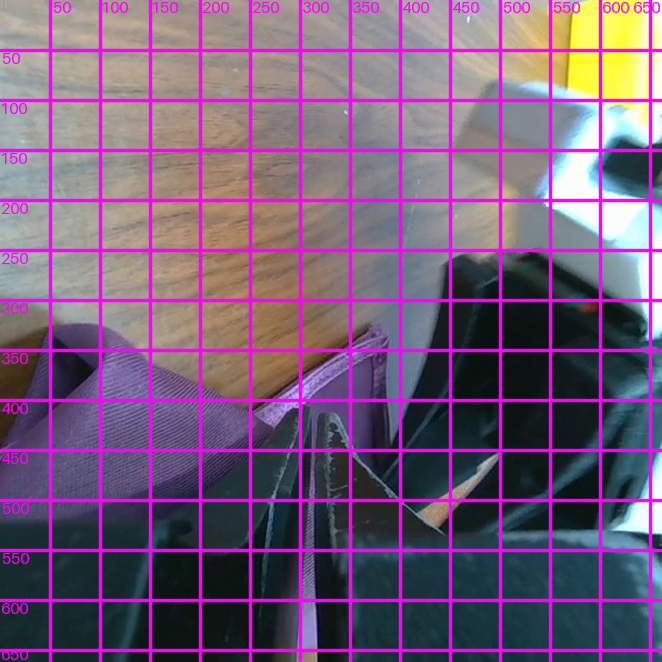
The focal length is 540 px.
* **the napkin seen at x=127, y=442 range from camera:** 0.09 m
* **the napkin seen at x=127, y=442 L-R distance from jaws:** left: 0.03 m
